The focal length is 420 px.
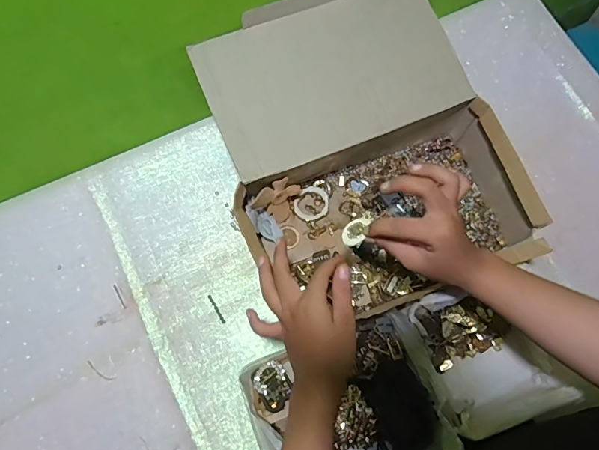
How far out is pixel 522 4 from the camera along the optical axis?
683 mm

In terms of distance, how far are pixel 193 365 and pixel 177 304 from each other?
83 millimetres

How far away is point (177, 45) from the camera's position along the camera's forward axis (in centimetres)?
52.1

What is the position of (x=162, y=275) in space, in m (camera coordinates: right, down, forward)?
(-0.183, 0.069, 0.582)

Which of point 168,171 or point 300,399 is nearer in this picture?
point 300,399

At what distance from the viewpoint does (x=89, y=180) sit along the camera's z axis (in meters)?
0.63

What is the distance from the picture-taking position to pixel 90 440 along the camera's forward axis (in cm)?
51.6

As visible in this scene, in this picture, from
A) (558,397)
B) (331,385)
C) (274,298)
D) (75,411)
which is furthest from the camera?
(75,411)

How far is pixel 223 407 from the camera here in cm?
52.4

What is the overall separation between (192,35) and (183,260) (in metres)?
0.28

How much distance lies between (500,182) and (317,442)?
0.39 m

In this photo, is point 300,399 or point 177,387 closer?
point 300,399

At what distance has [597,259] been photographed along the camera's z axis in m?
0.56

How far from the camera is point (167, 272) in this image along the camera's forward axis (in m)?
0.58

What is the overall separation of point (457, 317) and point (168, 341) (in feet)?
1.21

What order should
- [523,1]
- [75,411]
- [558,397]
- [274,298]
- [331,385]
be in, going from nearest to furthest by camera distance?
[331,385], [274,298], [558,397], [75,411], [523,1]

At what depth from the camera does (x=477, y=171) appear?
0.59 metres

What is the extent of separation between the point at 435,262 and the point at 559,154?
369mm

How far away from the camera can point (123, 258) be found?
0.59m

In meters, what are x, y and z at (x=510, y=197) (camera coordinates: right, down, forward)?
(0.275, -0.035, 0.536)

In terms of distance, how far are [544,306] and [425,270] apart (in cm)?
11.5

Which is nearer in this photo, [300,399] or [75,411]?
[300,399]

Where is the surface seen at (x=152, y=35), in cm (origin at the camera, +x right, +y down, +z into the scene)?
(-16.3, -21.2, 49.5)
